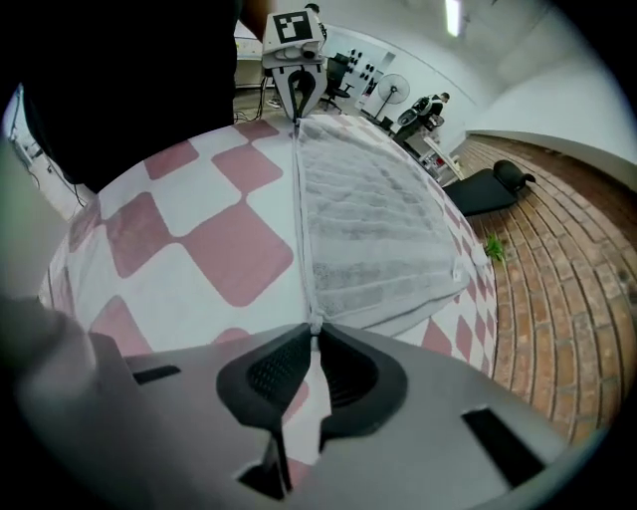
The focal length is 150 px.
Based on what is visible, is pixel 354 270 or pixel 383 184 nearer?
pixel 354 270

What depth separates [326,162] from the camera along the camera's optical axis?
21.0 centimetres

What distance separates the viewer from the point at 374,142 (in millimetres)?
350

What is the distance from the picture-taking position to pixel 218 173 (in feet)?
0.462

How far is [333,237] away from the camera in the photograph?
15.8cm

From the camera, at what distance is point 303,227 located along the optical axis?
0.498 feet

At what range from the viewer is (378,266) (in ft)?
0.527

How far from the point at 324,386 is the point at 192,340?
0.109 metres

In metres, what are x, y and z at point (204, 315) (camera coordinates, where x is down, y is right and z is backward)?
(0.047, -0.085, -0.091)

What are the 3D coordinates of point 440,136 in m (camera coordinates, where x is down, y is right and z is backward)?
(-2.583, 2.721, -2.333)

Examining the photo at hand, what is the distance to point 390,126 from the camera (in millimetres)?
2712

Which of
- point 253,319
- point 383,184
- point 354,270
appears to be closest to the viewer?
point 253,319

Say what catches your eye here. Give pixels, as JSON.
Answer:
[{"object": "ceiling lamp", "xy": [453, 16]}]

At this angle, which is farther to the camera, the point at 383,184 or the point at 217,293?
the point at 383,184

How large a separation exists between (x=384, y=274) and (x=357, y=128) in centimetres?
42.9

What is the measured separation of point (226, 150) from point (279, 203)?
0.114 m

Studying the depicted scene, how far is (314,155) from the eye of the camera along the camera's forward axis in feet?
0.684

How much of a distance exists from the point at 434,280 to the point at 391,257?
0.091 metres
